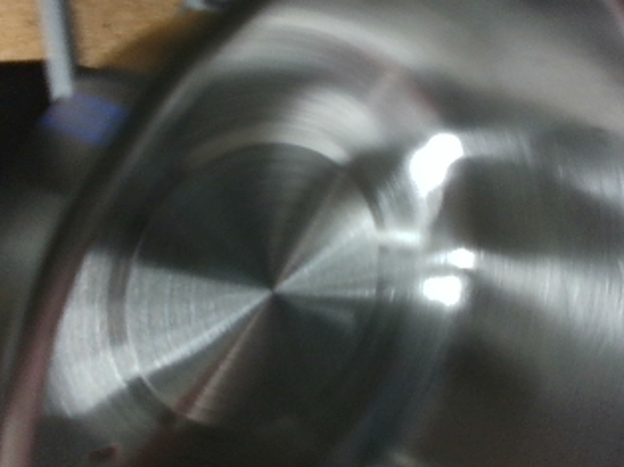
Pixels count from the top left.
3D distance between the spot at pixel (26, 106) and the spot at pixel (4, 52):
22.2 centimeters
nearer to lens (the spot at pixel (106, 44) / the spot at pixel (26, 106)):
the spot at pixel (26, 106)
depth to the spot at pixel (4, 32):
29.9 centimeters
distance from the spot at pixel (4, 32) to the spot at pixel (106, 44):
6.0 centimeters
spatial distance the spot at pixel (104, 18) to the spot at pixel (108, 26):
0.4 centimeters
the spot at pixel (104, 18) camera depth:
27.7 centimeters
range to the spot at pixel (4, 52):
30.3 centimeters
